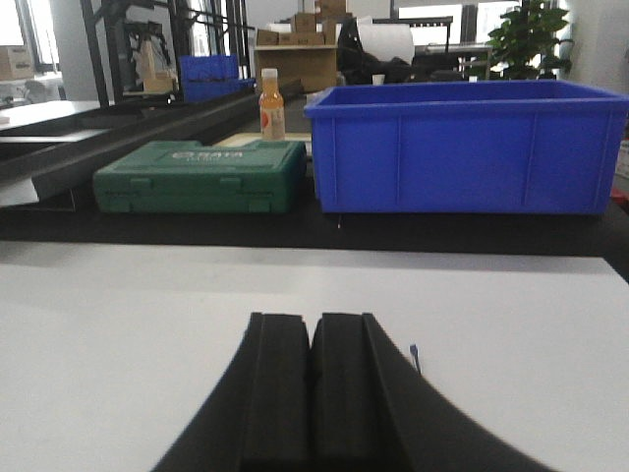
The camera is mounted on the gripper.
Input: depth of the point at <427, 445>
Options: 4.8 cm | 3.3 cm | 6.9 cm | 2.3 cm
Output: 6.9 cm
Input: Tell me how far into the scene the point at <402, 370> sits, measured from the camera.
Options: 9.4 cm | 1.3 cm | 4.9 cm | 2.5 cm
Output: 9.4 cm
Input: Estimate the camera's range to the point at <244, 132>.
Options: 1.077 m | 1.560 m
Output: 1.560 m
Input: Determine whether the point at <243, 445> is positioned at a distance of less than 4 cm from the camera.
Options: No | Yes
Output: No
